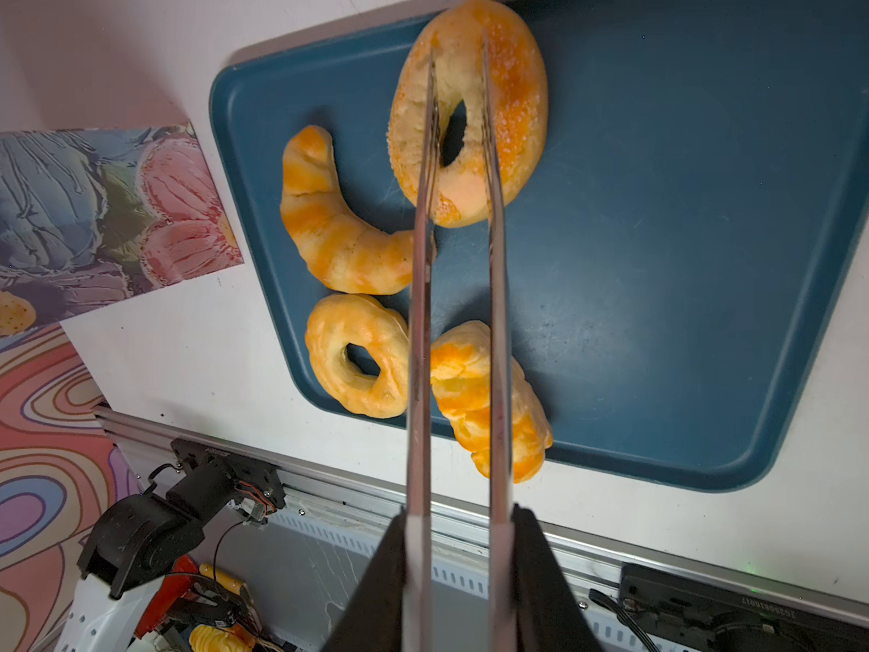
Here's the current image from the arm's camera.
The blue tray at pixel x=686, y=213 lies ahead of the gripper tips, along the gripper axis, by 0.138 metres.
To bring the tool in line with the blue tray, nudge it right.
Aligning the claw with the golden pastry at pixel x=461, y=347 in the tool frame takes 0.001 metres right and 0.026 metres down.
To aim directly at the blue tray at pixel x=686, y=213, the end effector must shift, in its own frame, up.
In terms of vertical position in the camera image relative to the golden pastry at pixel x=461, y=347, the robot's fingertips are further down.
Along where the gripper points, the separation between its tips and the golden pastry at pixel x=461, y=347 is 0.138 metres.
